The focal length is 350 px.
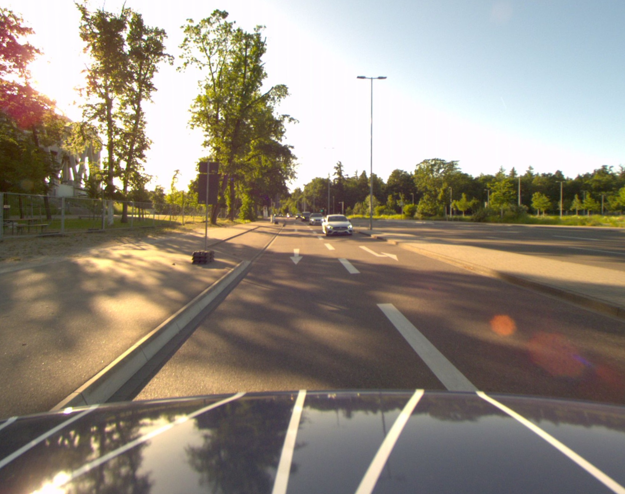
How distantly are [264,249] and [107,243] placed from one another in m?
7.05

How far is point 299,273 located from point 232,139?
85.8ft

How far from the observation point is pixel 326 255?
45.7 ft

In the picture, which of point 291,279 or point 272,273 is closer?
point 291,279

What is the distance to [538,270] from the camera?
856 centimetres

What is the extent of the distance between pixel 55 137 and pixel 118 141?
538 centimetres

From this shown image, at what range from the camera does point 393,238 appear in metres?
19.3

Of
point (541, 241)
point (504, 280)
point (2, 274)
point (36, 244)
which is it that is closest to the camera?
point (504, 280)

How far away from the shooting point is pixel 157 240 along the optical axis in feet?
57.3

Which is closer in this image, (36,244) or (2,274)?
(2,274)

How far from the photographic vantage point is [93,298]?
6.29 m

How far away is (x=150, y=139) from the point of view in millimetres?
30820

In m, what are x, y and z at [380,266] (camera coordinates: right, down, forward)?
(2.02, 0.57, 10.48)

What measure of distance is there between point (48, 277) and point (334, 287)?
6.70m

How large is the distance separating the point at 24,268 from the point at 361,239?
51.9ft

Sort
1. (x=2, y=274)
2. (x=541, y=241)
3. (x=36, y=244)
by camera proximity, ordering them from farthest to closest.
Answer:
(x=541, y=241)
(x=36, y=244)
(x=2, y=274)

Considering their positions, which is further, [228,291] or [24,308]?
[228,291]

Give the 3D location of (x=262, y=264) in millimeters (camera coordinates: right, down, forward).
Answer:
(-1731, 562, 11831)

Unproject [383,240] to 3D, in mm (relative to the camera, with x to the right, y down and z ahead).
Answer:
(3739, -403, 18469)

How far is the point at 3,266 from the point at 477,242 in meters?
18.4

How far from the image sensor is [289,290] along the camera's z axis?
781cm

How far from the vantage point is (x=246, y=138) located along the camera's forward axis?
31.5 metres

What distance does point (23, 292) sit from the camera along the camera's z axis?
6602mm
